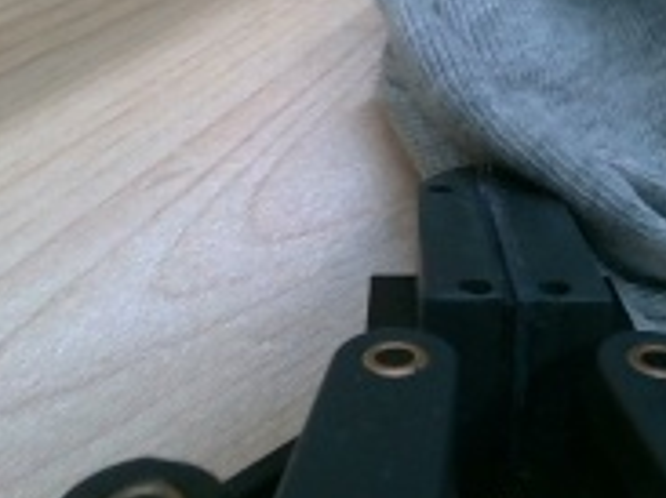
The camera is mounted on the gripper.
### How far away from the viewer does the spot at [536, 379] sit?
7.2 centimetres.

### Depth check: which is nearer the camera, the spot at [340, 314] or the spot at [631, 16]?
The spot at [631, 16].

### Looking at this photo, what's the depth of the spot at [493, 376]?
7.2 centimetres.

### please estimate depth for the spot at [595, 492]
6.9 centimetres.

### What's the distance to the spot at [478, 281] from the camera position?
7.4 centimetres.

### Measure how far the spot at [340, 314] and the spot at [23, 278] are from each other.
4.4 centimetres.

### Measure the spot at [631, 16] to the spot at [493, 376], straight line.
4.7 centimetres.

